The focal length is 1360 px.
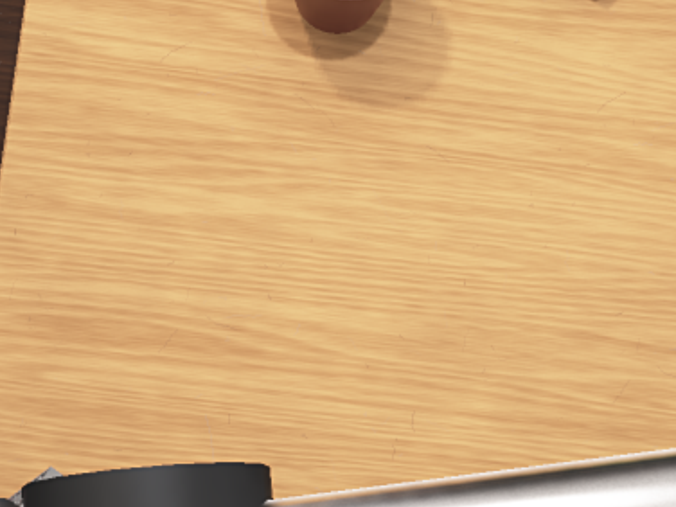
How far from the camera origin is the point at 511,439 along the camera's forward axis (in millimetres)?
895

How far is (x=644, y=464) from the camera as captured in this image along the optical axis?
37.0 cm

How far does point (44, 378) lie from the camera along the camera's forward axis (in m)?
0.875

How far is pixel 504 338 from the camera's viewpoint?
911mm

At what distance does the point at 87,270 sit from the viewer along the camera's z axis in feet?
2.936

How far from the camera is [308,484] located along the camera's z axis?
34.47 inches
